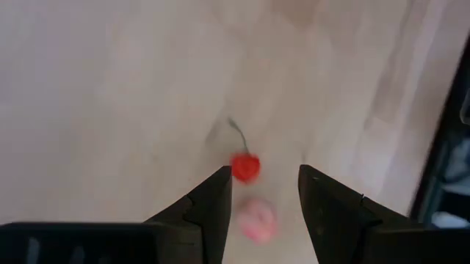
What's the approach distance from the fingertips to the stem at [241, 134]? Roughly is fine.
Approximately 10 centimeters.
